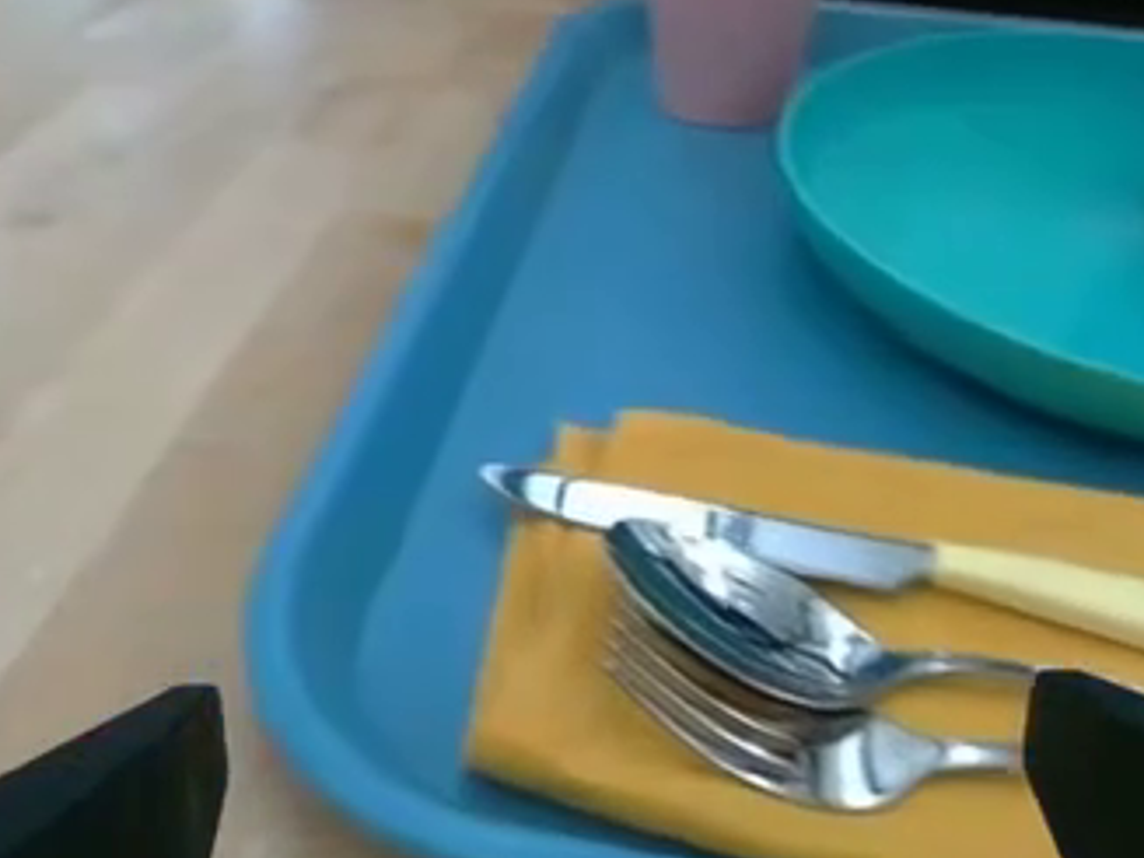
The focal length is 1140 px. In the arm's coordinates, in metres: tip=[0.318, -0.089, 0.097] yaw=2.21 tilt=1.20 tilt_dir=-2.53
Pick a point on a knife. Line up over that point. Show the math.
Knife: pixel (813, 551)
Spot straight below the gripper: below the image
Gap right in the image ≈ 0.066 m
Gap up in the image ≈ 0.124 m
Image right, in the arm's axes = (cos(yaw), sin(yaw)) = (cos(2.21), sin(2.21)) = (-0.597, 0.803)
Image up, in the arm's axes = (-sin(yaw), cos(yaw)) = (-0.803, -0.597)
Move = gap right * image right + gap up * image up = 0.066 * (-0.597, 0.803) + 0.124 * (-0.803, -0.597) = (-0.139, -0.021) m
Goal = tip + move = (0.318, -0.089) + (-0.139, -0.021) = (0.179, -0.110) m
Distance to move = sqrt((-0.139)^2 + (-0.021)^2) = 0.141 m
Lined up already (within 0.02 m)? 0.141 >= 0.02, so no
